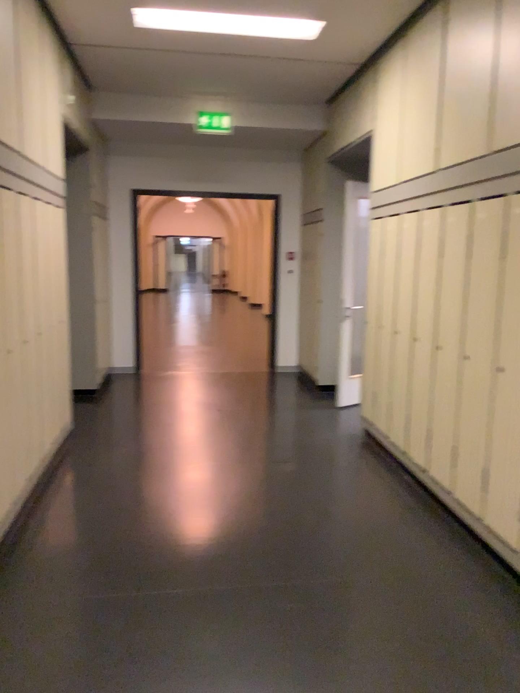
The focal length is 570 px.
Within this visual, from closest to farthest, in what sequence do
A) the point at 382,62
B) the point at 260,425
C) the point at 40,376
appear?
the point at 40,376
the point at 382,62
the point at 260,425

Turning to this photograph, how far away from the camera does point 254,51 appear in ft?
13.4

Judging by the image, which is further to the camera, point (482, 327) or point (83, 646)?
point (482, 327)

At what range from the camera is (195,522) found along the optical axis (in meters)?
3.14

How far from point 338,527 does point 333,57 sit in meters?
3.29

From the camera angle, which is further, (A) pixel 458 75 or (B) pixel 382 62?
(B) pixel 382 62

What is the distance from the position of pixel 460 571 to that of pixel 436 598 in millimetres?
285

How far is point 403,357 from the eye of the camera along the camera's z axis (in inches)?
146

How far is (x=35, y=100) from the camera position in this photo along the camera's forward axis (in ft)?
9.77

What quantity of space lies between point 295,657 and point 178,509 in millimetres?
1358

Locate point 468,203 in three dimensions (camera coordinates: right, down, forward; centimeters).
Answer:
(112, -72, 305)

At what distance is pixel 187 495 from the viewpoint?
3494 mm

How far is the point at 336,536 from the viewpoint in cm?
302

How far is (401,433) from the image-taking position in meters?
3.77

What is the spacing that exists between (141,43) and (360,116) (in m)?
1.75

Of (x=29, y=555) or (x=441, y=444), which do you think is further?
(x=441, y=444)

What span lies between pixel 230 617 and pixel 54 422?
6.08 ft

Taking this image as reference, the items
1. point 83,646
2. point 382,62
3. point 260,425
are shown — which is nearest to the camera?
point 83,646

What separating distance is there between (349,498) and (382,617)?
1.17 m

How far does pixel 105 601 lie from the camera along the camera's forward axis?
2410mm

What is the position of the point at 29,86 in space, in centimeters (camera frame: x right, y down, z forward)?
(-117, -129, 293)

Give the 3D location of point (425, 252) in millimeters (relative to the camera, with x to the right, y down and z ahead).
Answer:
(1012, -531, 3484)

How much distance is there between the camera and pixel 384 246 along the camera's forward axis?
155 inches
